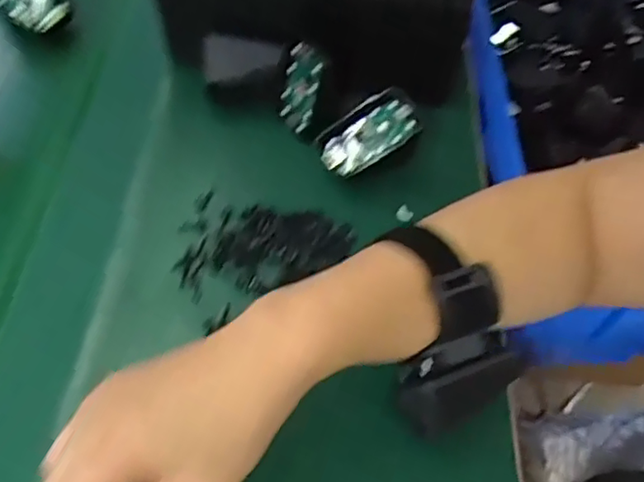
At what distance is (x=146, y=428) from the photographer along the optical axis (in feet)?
0.730

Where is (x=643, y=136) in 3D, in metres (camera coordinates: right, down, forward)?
(0.346, -0.112, 0.637)

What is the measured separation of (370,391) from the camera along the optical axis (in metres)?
0.320

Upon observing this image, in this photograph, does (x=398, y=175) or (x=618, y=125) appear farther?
(x=618, y=125)

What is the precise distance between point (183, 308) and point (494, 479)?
0.199m

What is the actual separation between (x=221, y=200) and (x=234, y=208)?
0.012m

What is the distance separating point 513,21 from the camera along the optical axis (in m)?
0.697

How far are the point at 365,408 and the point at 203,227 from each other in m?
0.161

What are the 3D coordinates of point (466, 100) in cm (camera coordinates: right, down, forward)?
(11.8, -11.4, 48.1)

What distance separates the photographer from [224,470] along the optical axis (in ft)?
0.744

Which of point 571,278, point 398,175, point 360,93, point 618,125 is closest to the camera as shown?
point 571,278

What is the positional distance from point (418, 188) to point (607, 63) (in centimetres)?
39.0

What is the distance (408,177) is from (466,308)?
16.5 cm

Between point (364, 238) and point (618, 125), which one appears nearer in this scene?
point (364, 238)

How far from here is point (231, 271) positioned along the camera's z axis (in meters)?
0.378

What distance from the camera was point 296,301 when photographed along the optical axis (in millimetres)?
254

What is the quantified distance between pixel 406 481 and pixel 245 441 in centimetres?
12.1

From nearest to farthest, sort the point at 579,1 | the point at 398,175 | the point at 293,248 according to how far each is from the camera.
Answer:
1. the point at 293,248
2. the point at 398,175
3. the point at 579,1

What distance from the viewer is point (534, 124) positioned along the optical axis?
64.8 centimetres

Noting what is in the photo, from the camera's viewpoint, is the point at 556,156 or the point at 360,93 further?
the point at 556,156

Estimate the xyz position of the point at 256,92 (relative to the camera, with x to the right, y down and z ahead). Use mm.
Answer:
(-48, -108, 431)

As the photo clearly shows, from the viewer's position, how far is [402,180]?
42.1 cm

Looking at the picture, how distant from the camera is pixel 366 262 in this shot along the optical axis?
0.272 m
